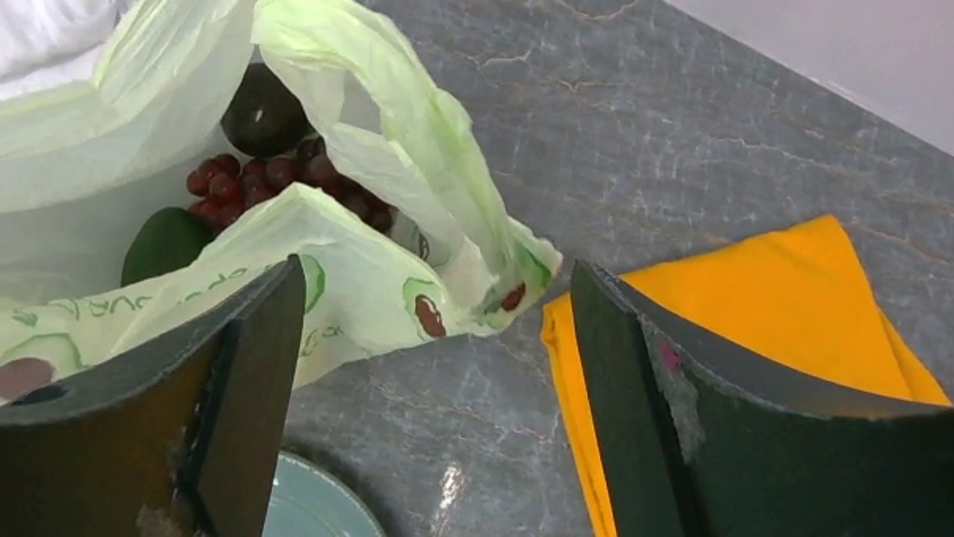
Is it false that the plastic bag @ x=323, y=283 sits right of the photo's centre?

Yes

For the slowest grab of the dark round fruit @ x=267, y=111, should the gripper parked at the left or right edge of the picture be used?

Right

